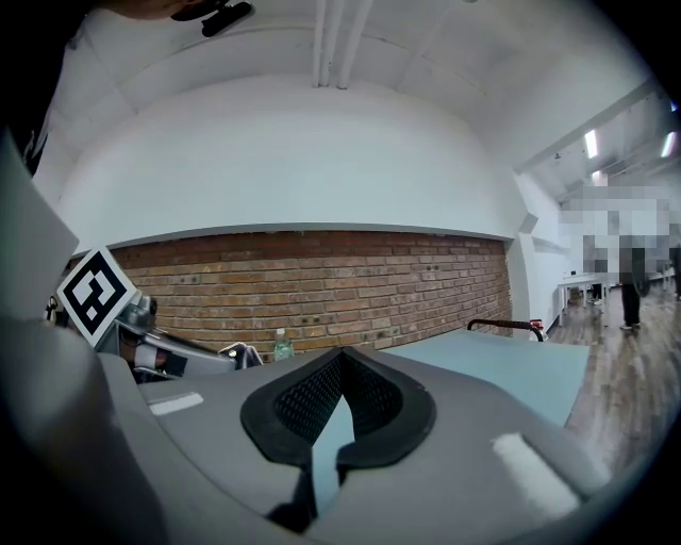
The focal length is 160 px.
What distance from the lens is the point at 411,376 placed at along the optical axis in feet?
0.221

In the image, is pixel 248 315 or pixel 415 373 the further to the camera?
pixel 248 315

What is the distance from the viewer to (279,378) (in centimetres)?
6.6

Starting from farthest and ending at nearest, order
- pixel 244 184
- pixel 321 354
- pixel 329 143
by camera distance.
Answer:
pixel 329 143, pixel 244 184, pixel 321 354

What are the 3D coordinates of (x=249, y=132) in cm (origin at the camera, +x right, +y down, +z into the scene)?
(-57.1, -84.3, 71.7)

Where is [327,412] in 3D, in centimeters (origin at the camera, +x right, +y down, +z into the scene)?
(-1.0, 9.1, 8.3)

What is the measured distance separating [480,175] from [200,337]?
238.6 centimetres

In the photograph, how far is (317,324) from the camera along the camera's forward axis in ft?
2.519

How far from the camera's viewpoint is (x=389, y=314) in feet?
2.787

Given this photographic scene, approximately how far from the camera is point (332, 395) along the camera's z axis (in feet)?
0.293

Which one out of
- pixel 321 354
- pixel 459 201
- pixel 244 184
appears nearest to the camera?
pixel 321 354

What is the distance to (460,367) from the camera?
1.582 ft

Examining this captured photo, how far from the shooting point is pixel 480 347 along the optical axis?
0.591 meters

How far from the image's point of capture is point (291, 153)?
74.1 cm

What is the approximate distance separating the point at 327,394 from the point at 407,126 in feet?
5.258

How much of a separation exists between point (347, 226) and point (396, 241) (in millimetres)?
334

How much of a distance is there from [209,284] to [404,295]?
1.066m

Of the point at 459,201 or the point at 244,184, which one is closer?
the point at 244,184

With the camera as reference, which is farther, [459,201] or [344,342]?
[459,201]

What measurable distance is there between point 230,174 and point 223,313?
0.720m

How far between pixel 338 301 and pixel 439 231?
75.2 centimetres

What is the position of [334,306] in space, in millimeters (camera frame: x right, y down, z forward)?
(-42, 181, 797)

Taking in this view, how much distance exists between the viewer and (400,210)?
0.809m
